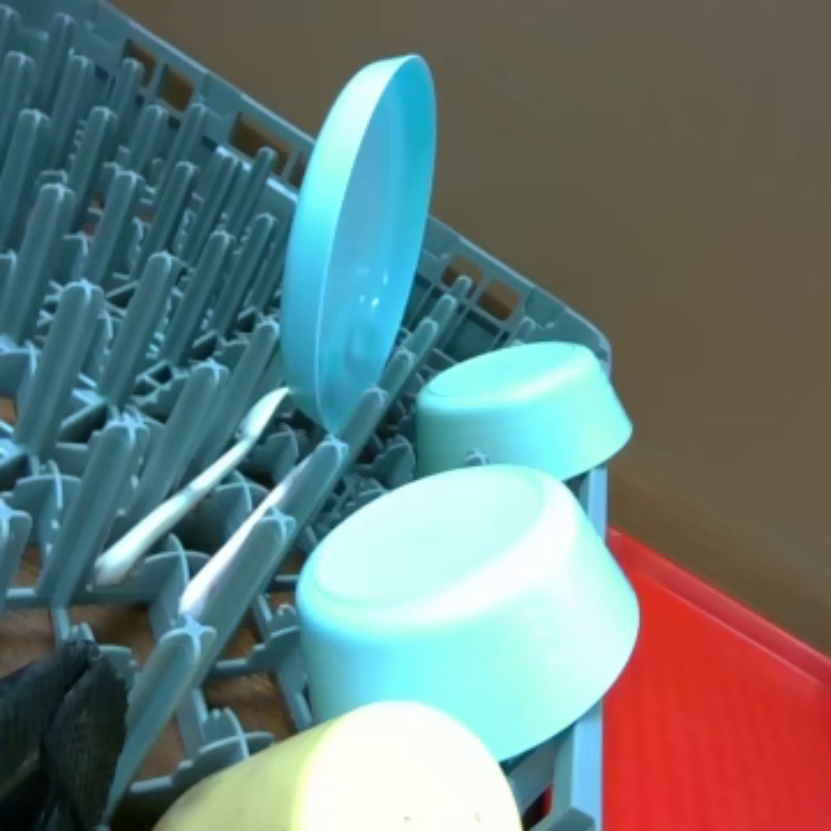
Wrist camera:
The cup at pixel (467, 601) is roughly four inches across.
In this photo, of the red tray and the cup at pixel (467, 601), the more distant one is the red tray.
